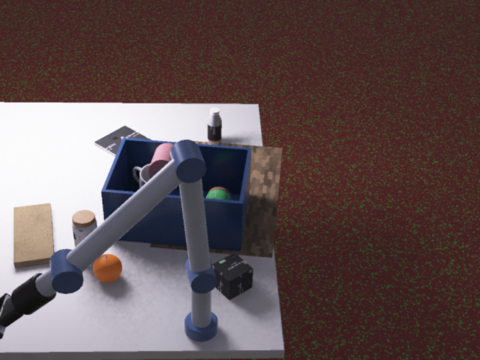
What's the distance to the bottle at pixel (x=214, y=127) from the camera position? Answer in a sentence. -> It's about 2.45 meters away.
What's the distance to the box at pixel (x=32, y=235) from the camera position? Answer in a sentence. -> It's about 2.08 meters away.
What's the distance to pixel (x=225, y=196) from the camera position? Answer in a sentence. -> It's about 2.16 meters away.
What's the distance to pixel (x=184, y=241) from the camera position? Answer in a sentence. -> It's about 2.08 meters away.
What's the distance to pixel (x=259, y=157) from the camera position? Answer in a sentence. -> It's about 2.45 meters away.
